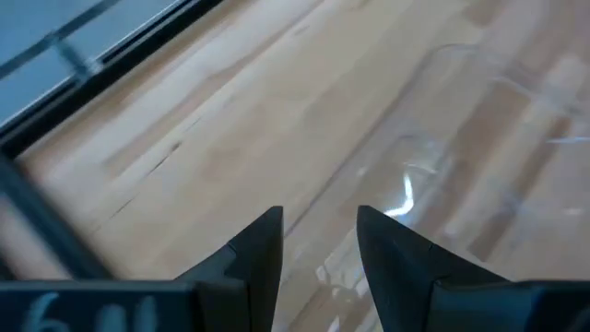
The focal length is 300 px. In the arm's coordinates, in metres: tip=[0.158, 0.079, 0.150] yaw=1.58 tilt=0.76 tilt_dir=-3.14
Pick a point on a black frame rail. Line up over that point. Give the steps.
Black frame rail: at (97, 73)
Going straight down, the gripper lands at: (309, 267)
Offset right in the image: about -0.217 m
Offset up in the image: about 0.189 m
Image right, in the arm's axes = (cos(yaw), sin(yaw)) = (cos(1.58), sin(1.58)) = (-0.009, 1.000)
Image up, in the arm's axes = (-sin(yaw), cos(yaw)) = (-1.000, -0.009)
Move = offset right * image right + offset up * image up = -0.217 * (-0.009, 1.000) + 0.189 * (-1.000, -0.009) = (-0.187, -0.219) m
Target = tip + move = (0.158, 0.079) + (-0.187, -0.219) = (-0.029, -0.140) m
Distance to move = sqrt((-0.187)^2 + (-0.219)^2) = 0.288 m
Lined up to begin with (within 0.02 m)? 0.288 >= 0.02, so no
